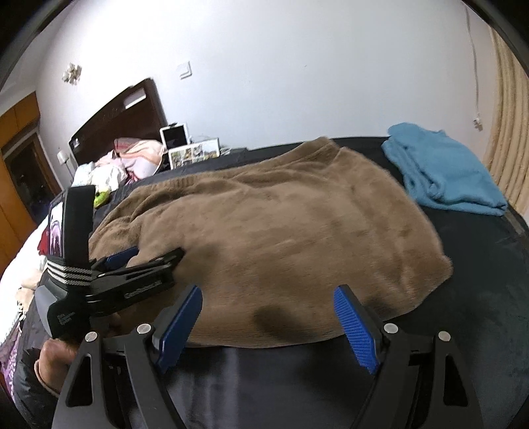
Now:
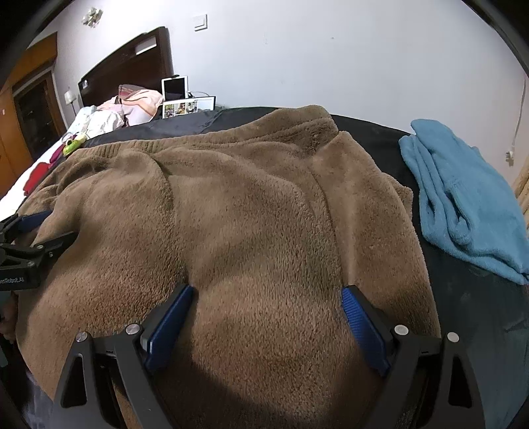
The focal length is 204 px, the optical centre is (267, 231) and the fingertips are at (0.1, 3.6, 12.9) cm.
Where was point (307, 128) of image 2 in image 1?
[322, 151]
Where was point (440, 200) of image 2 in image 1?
[417, 177]
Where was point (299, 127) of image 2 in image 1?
[318, 151]
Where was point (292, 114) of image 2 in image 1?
[312, 144]
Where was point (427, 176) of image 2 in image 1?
[406, 165]
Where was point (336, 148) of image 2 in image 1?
[344, 159]
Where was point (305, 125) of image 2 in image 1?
[321, 149]
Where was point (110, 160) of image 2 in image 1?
[187, 188]
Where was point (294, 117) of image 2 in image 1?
[313, 146]
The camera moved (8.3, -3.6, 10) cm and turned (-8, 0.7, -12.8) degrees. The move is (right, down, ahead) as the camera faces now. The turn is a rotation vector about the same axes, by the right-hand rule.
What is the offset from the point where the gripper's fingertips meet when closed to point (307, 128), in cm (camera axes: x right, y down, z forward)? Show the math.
Match in image 1: (322, 151)
Lens distortion: too large to triangulate
Estimated depth ≈ 17.4 cm
Right of the camera ≈ 3.8 cm
Down from the camera ≈ -9.9 cm
From the fingertips = (right, down, depth) - fingertips = (3.8, -9.9, 17.4) - (0.1, 3.6, 12.9) = (3.7, -13.5, 4.5) cm
Between the fingers? no
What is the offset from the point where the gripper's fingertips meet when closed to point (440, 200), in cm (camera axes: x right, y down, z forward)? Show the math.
Match in image 1: (417, 177)
Lens distortion: too large to triangulate
Estimated depth ≈ 16.1 cm
Right of the camera ≈ 18.9 cm
Down from the camera ≈ -3.4 cm
From the fingertips = (right, down, depth) - fingertips = (18.9, -3.4, 16.1) - (0.1, 3.6, 12.9) = (18.8, -7.0, 3.2) cm
Between the fingers? no
